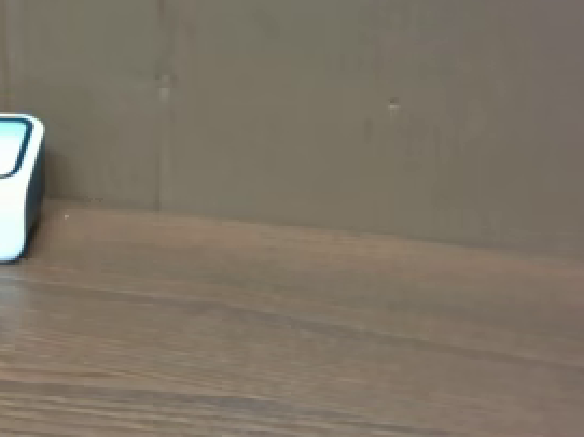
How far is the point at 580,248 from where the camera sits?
2.099ft

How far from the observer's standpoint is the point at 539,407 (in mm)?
442

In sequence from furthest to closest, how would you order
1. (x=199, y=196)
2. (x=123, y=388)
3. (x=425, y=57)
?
(x=199, y=196), (x=425, y=57), (x=123, y=388)

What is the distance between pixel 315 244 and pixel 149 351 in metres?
0.21

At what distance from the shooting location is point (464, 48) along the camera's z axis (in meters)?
0.58

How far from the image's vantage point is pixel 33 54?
60.7 cm

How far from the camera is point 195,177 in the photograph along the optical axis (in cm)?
64.1

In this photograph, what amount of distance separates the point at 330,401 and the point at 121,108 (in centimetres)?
33.7

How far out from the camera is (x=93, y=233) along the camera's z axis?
1.947 feet

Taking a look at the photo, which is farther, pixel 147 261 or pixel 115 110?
pixel 115 110

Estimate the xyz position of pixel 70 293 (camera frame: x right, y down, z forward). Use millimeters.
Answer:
(-164, 56, 496)

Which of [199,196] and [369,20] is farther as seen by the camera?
[199,196]

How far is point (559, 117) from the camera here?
0.60 metres

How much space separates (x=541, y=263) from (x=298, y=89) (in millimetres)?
247

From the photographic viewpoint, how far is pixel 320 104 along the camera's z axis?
607 mm

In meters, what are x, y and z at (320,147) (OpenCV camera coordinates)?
(0.021, -0.061, 0.621)

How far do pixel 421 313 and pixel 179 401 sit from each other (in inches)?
8.04

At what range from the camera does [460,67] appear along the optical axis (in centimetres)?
58.8

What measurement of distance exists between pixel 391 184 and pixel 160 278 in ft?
0.72

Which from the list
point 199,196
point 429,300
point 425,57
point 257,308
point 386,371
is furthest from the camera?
point 199,196

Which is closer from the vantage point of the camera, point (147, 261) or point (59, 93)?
point (147, 261)

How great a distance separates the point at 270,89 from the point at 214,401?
11.61 inches

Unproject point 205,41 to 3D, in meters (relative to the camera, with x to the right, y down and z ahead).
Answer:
(-0.074, -0.149, 0.593)
